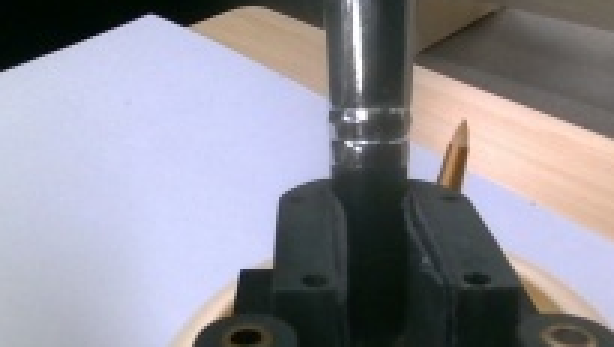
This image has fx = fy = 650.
Need depth of point (x=16, y=112) from the camera.
About 44.5 cm
Give the pixel coordinates of a dark pen.
(x=366, y=31)
Find the depth of point (x=522, y=31).
About 196.2 cm
